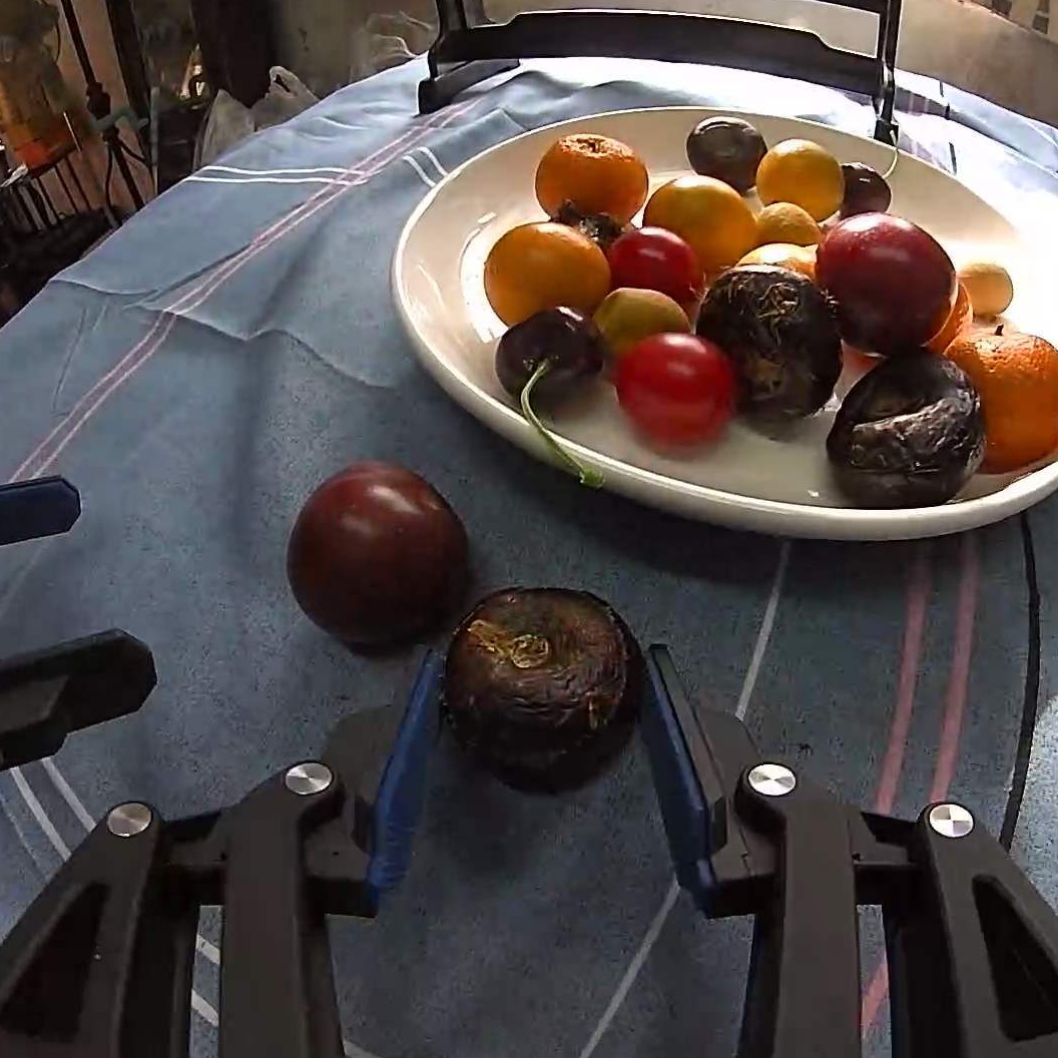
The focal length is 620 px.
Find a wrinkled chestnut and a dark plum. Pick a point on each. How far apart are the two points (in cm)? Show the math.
Wrinkled chestnut: at (539, 686), depth ≈ 11.0 cm
Dark plum: at (376, 554), depth ≈ 12.0 cm
Gap in the image plane ≈ 4.0 cm
Depth gap = 12.0 − 11.0 = 1.0 cm
Straight-line distance = √(gap in the image plane² + depth gap²) = √(4.0² + 1.0²) = 4.1 cm
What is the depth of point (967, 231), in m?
0.204
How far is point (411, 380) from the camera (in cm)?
19.8
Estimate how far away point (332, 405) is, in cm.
19.2
